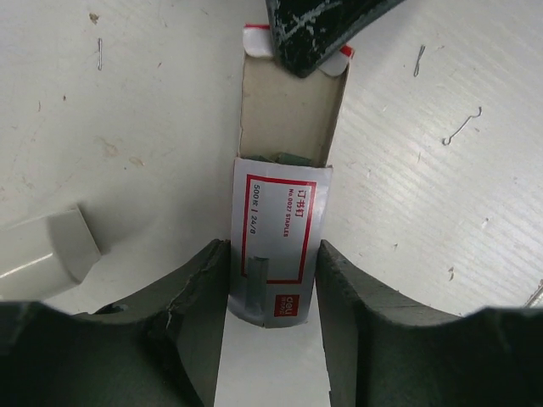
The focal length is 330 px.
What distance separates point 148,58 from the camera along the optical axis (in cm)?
13.8

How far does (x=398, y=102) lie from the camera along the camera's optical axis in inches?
5.51

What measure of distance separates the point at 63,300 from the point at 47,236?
0.310 feet

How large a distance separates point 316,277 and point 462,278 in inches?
2.79

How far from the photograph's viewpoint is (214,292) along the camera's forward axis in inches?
4.49

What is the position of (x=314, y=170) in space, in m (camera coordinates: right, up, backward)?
(0.015, 0.013, -0.120)

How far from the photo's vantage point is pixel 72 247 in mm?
101

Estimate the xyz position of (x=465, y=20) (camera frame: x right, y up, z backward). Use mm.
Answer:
(78, 75, -133)

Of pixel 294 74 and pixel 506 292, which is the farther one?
pixel 506 292

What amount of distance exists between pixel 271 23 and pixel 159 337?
90 millimetres

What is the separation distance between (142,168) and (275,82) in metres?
0.071

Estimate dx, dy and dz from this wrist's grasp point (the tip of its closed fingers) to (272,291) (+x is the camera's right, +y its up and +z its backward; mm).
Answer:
(0, -16, 16)

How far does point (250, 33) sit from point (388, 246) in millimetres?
106

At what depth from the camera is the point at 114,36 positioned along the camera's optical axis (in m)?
0.137

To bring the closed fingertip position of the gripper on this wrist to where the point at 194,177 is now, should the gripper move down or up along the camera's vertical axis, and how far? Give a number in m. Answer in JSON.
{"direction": "up", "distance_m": 0.031}

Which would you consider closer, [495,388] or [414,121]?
[495,388]

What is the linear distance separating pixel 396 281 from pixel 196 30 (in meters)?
0.142

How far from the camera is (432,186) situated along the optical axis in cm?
14.7

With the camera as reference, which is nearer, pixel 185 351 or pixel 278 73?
pixel 185 351

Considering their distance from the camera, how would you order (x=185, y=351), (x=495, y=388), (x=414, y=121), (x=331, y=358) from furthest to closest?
1. (x=414, y=121)
2. (x=331, y=358)
3. (x=185, y=351)
4. (x=495, y=388)

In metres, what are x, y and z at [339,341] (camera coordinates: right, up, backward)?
(0.019, -0.038, -0.094)

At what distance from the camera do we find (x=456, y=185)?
146 millimetres

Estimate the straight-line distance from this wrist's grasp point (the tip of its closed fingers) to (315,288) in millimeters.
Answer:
29

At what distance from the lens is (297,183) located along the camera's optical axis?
4.74 inches

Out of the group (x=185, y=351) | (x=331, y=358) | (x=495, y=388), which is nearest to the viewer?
(x=495, y=388)

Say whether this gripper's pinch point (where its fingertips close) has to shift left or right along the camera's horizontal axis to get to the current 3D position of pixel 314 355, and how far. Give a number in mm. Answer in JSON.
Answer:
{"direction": "right", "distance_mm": 21}

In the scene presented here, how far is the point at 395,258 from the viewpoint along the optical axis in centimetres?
15.4
